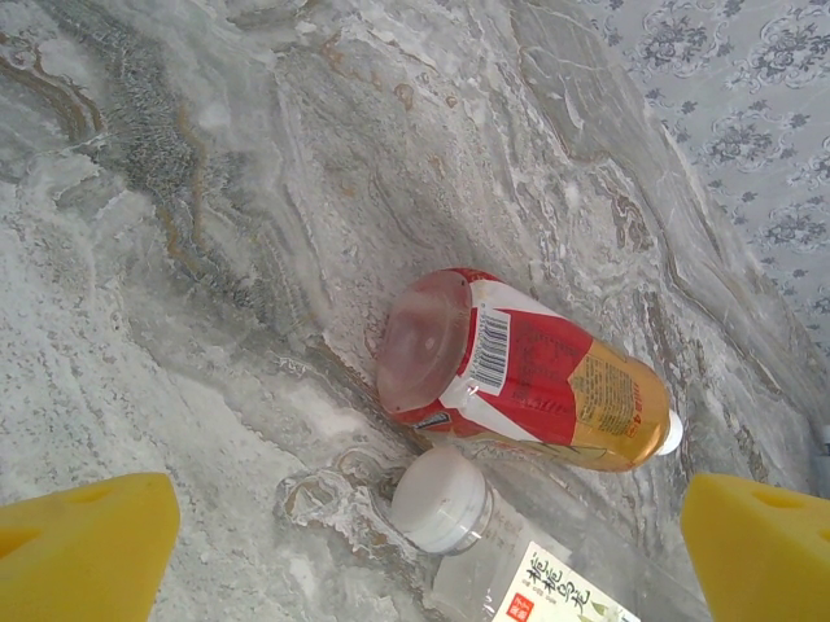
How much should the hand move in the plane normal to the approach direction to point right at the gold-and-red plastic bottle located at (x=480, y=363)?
Right 2.0 cm / down 2.7 cm.
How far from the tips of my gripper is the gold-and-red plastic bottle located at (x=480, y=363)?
10.0 cm.
